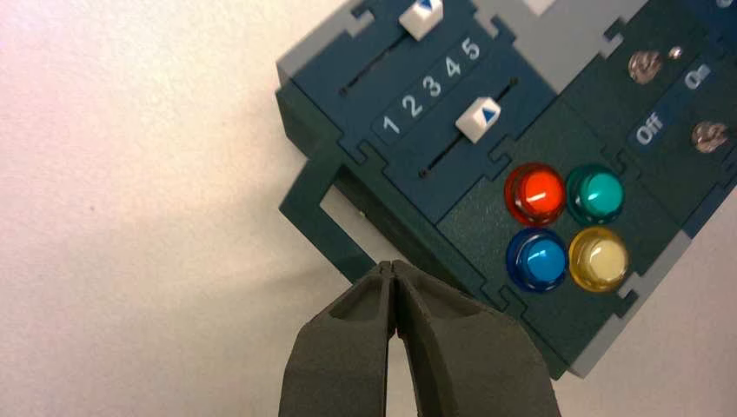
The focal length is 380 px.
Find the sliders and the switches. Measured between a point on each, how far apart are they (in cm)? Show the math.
Sliders: pixel (477, 118), depth ≈ 17.7 cm
Switches: pixel (644, 66), depth ≈ 20.7 cm
Offset in the image plane ≈ 10.8 cm
Depth offset = 20.7 - 17.7 = 3.0 cm
Total distance = sqrt(offset in the image plane^2 + depth offset^2) = sqrt(10.8^2 + 3.0^2) = 11.2 cm
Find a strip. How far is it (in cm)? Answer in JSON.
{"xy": [430, 85], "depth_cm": 19.1}
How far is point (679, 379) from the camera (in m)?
0.29
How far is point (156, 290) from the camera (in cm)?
24.3
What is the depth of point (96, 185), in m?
0.24
